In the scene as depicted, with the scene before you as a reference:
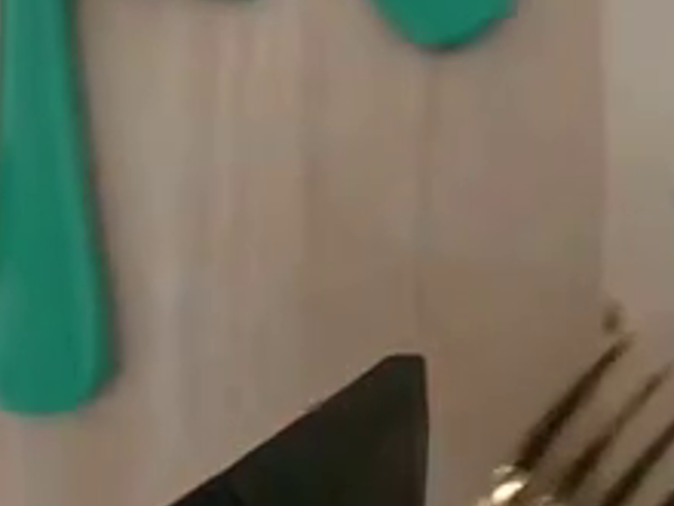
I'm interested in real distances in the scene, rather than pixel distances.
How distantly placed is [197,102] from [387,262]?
1.60 inches

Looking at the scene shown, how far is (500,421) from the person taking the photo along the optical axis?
152mm

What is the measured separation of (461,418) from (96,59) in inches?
3.30

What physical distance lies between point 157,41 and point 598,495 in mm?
101

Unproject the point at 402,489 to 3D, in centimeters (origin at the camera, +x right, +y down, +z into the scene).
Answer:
(0.6, 2.2, 9.3)

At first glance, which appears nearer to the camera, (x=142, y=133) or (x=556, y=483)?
(x=556, y=483)

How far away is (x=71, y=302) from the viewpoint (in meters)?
0.170

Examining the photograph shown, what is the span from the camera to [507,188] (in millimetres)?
151

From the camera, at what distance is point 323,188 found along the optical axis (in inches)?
6.31

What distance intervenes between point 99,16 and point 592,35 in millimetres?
81

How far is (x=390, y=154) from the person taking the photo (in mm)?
157

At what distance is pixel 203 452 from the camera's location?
16.7cm

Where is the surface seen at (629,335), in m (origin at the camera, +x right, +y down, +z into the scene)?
(0.044, 0.013, 0.146)

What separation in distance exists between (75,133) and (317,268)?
0.046m

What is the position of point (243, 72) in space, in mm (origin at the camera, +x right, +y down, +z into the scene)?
(-14, -29, 164)

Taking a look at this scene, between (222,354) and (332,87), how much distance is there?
46mm

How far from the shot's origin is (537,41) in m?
0.150

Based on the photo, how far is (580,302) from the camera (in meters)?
0.148

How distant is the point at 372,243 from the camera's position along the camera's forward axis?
158 mm

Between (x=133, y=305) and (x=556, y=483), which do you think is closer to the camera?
(x=556, y=483)
